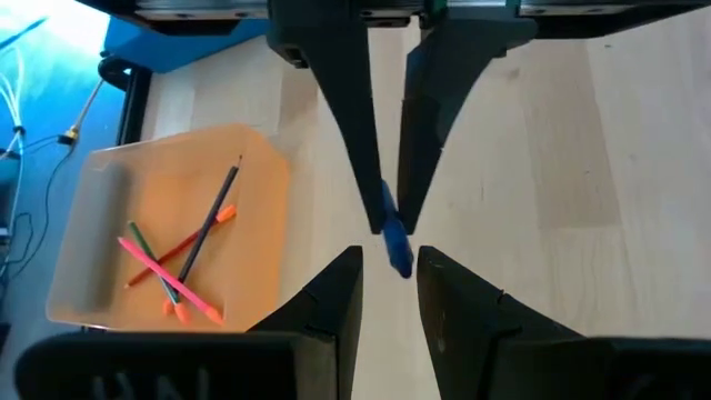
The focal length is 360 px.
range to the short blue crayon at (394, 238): 5 in
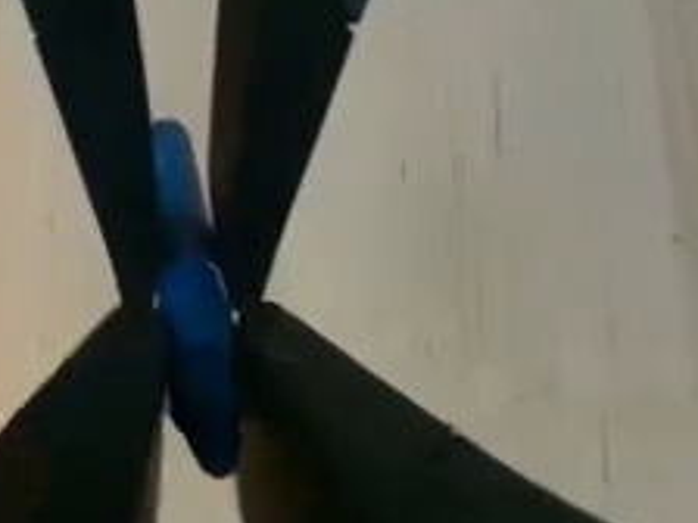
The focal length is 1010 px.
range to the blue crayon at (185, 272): 4 in
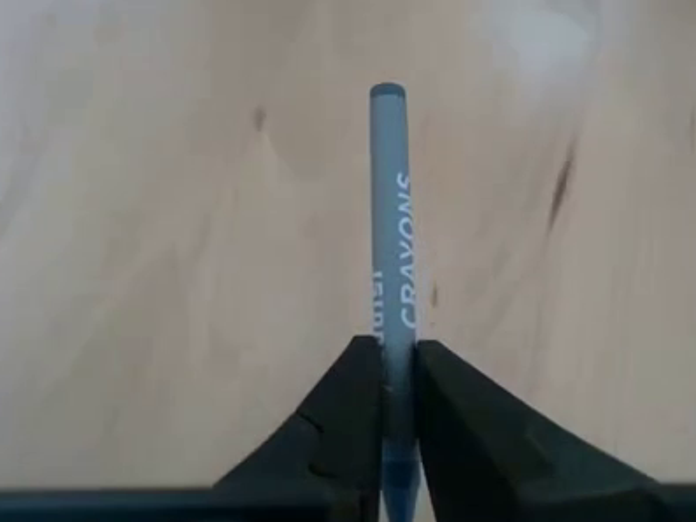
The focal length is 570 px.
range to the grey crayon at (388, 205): 4 in
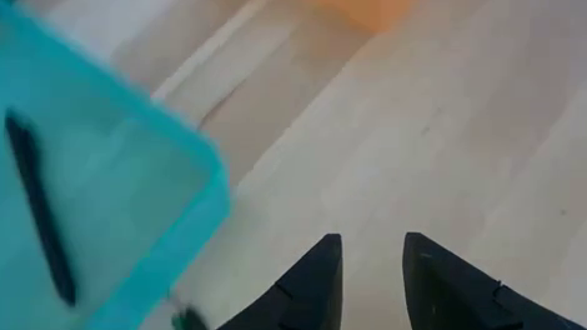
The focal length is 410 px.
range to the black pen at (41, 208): 11 in
